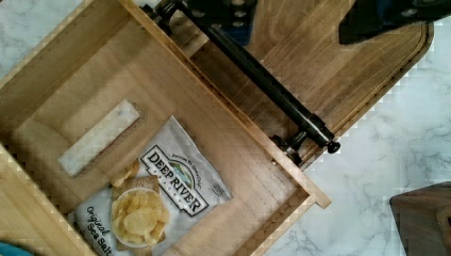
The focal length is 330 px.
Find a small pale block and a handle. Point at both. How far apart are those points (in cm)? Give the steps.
Small pale block: pixel (98, 139), depth ≈ 41.6 cm
Handle: pixel (266, 80), depth ≈ 38.6 cm
Difference in the image plane ≈ 22.1 cm
Depth difference = 41.6 - 38.6 = 3.0 cm
Straight-line distance = sqrt(difference in the image plane^2 + depth difference^2) = sqrt(22.1^2 + 3.0^2) = 22.3 cm
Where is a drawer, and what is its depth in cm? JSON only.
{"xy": [176, 96], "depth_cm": 44.9}
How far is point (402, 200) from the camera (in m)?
0.409
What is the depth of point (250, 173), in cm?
43.2
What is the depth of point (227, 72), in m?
0.459
